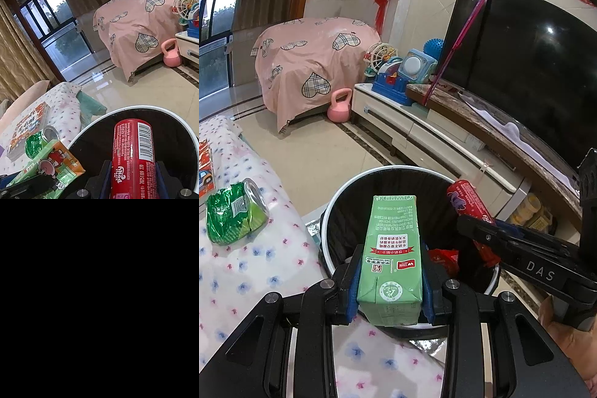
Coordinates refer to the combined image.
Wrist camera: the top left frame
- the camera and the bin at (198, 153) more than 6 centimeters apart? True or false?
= True
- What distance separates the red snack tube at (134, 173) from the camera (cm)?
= 9.0
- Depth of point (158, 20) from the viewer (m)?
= 1.115
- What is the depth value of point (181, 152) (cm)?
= 15.7
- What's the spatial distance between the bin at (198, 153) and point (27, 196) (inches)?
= 6.4
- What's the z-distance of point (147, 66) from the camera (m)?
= 1.429
